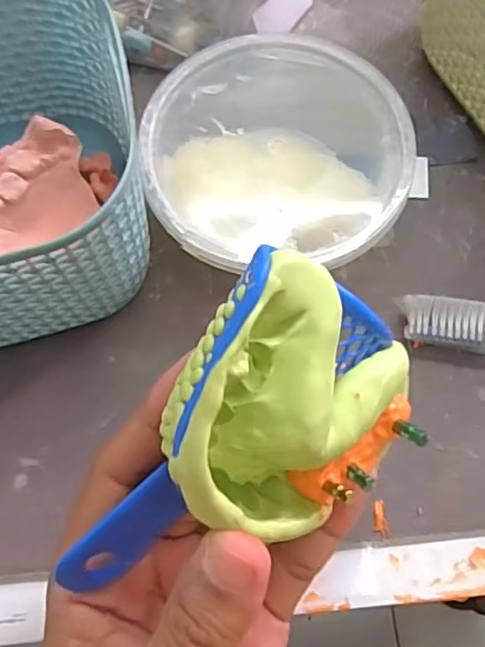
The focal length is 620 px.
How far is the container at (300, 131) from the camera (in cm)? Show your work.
Endpoints: (139, 150), (417, 150)
Actual size ≈ 11.5 cm
Size in the image = 417 - 139 = 278 px
Depth = focal length × actual size / size in the image = 620 × 11.5 / 278 = 25.6 cm
